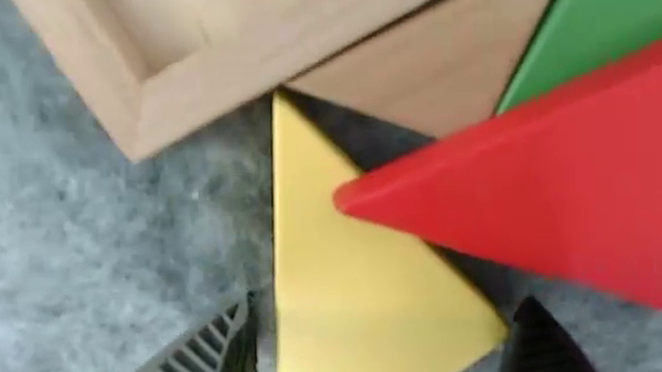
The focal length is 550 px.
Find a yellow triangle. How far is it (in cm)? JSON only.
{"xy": [382, 323], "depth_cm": 10.6}
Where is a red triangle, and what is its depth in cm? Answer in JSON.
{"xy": [580, 186], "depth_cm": 8.4}
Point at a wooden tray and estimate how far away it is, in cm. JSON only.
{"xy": [167, 36], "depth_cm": 8.0}
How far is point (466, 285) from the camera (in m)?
0.103
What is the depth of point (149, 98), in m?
0.080
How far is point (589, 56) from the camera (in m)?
0.082
